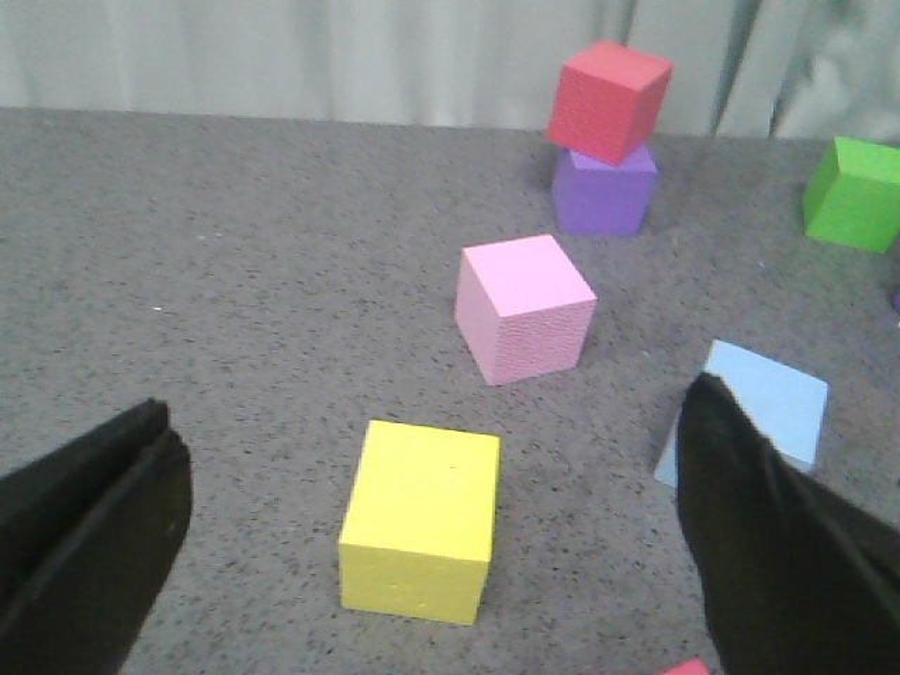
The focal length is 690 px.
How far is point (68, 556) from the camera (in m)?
0.068
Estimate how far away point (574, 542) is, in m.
0.346
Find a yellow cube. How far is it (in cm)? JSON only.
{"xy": [416, 535], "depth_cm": 27.7}
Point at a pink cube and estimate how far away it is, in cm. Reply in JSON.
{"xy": [526, 303], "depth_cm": 38.5}
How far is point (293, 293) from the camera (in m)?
0.466
